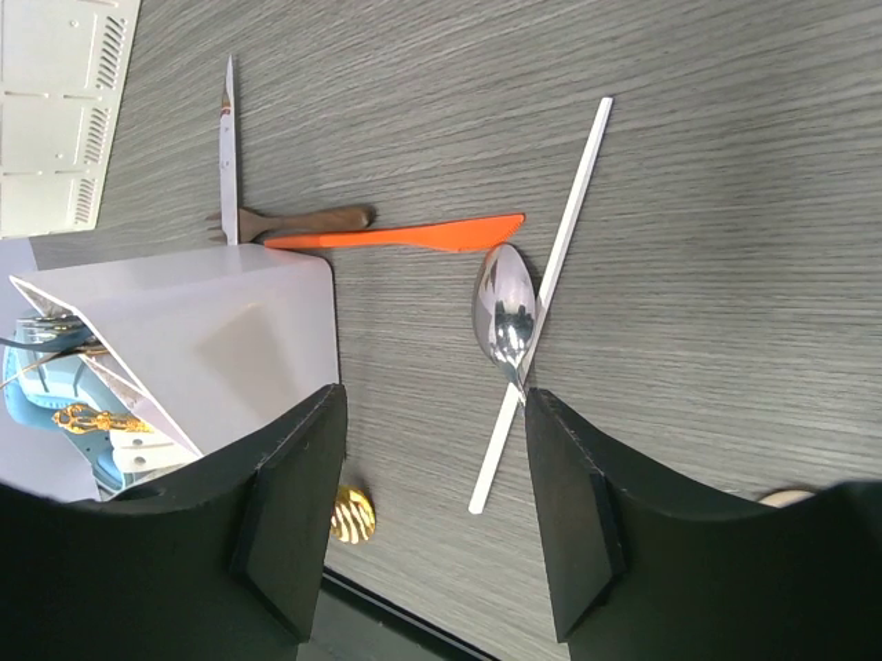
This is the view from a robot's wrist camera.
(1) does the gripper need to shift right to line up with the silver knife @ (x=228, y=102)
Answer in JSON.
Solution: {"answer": false}
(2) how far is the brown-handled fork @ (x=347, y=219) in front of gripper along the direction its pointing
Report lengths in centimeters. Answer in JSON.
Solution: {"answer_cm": 15}
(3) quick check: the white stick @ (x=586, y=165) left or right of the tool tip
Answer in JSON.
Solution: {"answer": "right"}
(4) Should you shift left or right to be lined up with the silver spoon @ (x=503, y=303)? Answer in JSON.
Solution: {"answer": "right"}
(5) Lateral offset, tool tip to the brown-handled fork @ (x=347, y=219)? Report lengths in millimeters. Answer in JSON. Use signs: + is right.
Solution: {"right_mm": -49}
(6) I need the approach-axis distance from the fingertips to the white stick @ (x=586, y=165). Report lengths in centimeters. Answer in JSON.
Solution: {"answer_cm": 10}
